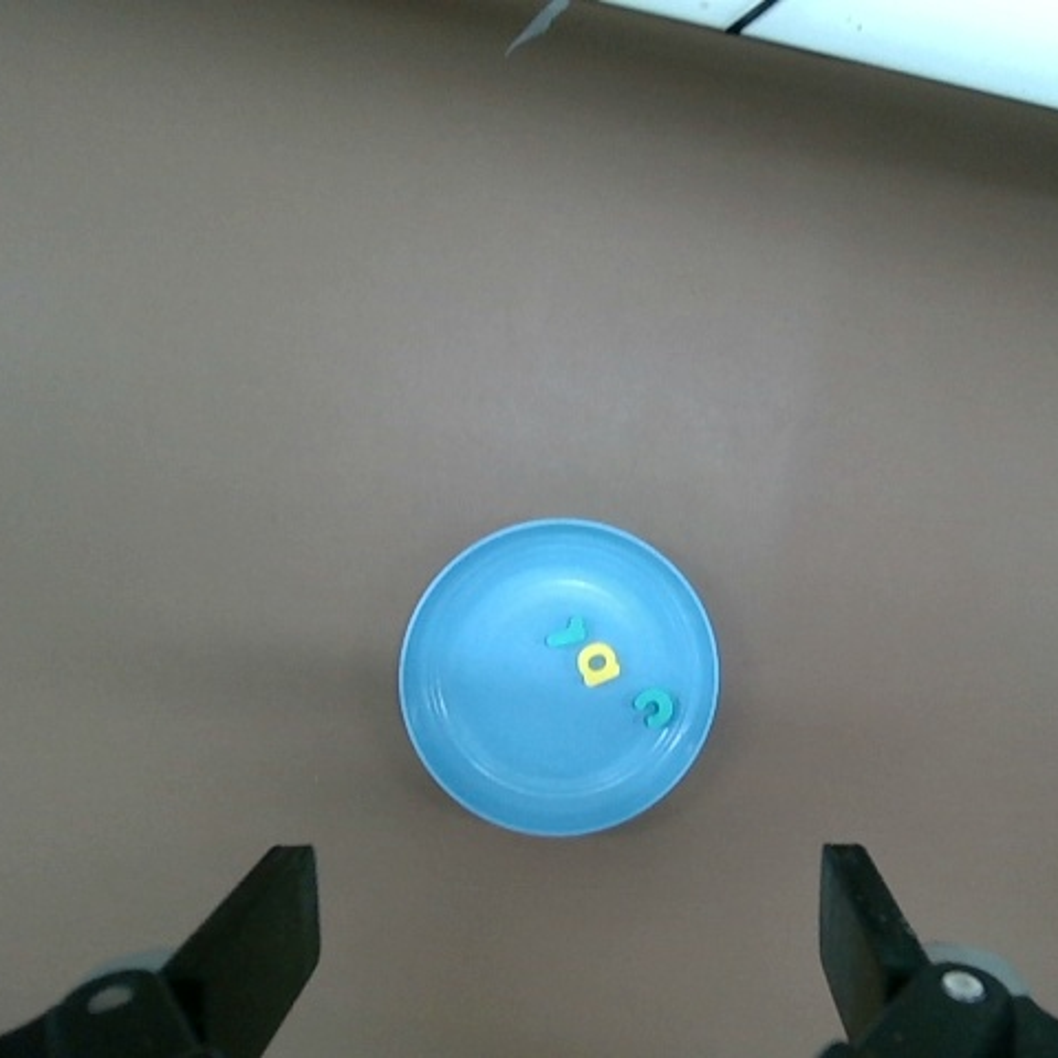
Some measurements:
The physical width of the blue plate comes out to 19.8 centimeters.
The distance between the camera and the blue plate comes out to 55.1 centimeters.
